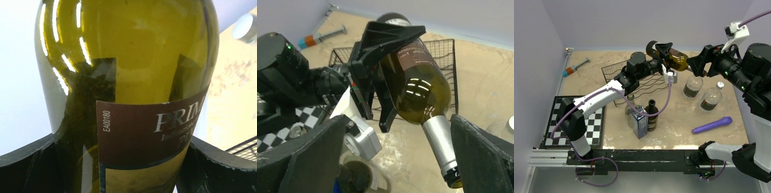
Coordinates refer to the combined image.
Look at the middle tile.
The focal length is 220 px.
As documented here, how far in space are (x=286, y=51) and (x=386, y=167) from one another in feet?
1.548

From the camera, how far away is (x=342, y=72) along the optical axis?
0.995 feet

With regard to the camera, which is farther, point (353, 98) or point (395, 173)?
point (395, 173)

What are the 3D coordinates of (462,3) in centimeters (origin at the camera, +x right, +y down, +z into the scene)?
(25.1, -30.1, 69.3)

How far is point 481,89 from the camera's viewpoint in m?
0.676

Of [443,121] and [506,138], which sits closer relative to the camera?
[443,121]

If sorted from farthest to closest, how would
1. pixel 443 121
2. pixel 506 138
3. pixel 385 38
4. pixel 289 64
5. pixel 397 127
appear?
pixel 397 127 > pixel 506 138 > pixel 385 38 > pixel 289 64 > pixel 443 121

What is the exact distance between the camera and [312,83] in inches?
12.04

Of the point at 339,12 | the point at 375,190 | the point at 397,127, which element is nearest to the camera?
the point at 375,190

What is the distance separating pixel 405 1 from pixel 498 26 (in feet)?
1.126

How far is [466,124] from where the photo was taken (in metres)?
0.119

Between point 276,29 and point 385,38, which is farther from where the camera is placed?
point 276,29

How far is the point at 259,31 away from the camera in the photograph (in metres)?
0.833

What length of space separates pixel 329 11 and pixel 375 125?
65.0cm

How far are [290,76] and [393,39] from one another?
0.137 metres

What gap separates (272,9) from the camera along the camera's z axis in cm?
85.0

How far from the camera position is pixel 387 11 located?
2.970 ft

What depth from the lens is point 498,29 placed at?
0.710m

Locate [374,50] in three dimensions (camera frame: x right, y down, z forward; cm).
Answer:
(-1.3, -5.3, 25.8)

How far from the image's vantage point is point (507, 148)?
87mm

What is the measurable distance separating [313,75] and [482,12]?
0.608 m

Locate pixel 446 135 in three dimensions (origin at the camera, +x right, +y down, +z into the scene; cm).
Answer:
(6.4, 4.1, 22.7)

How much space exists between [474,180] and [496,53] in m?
0.730
